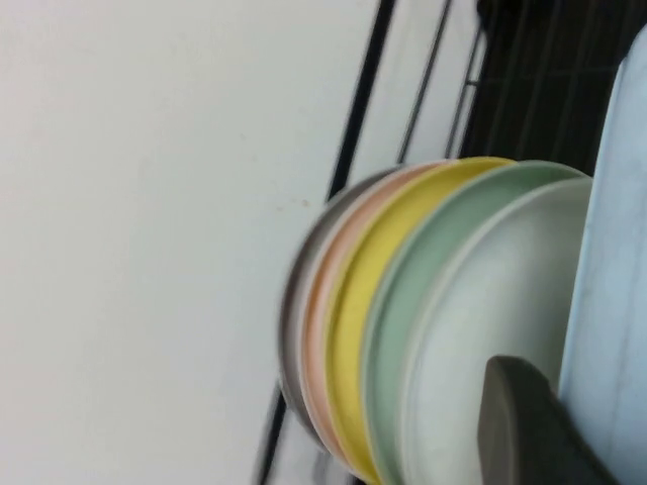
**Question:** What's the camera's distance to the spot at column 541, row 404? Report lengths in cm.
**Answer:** ~9.2 cm

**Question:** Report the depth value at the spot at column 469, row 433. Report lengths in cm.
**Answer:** ~16.4 cm

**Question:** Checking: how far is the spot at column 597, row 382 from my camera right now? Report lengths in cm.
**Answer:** ~9.6 cm

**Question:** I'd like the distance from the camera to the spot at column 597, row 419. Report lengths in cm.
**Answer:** ~9.9 cm

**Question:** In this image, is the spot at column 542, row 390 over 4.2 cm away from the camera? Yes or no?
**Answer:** Yes

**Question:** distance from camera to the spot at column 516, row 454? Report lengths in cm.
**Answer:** ~8.0 cm

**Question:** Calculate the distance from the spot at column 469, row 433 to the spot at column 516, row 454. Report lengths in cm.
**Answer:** ~8.8 cm

